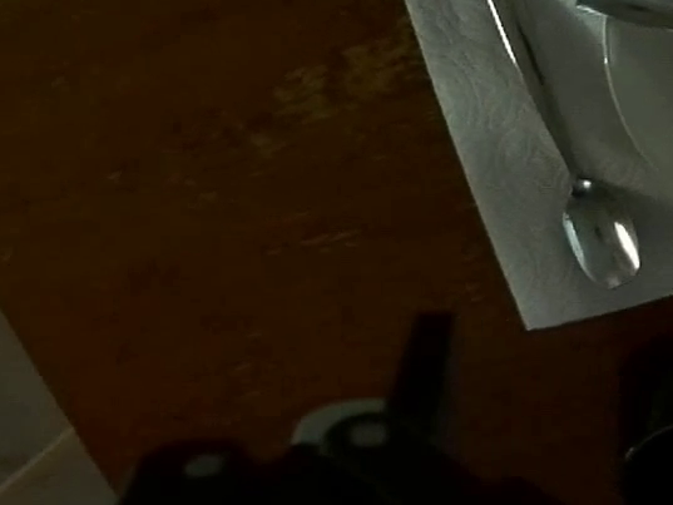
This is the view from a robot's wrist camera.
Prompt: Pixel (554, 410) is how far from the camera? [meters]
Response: Roughly 0.582 meters from the viewpoint.

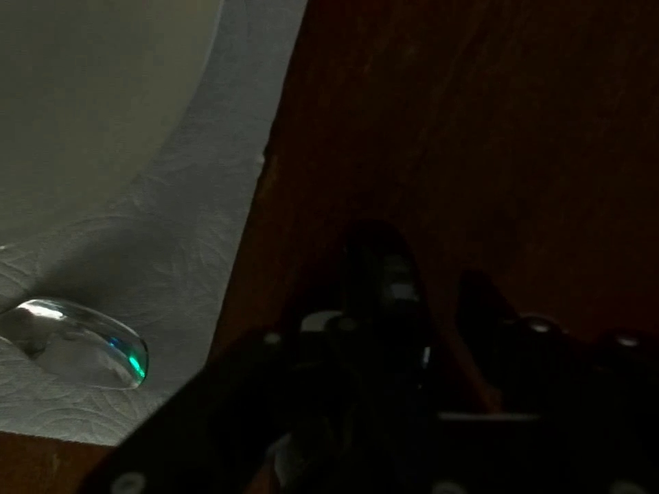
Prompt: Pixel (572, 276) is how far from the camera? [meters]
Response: Roughly 0.247 meters from the viewpoint.

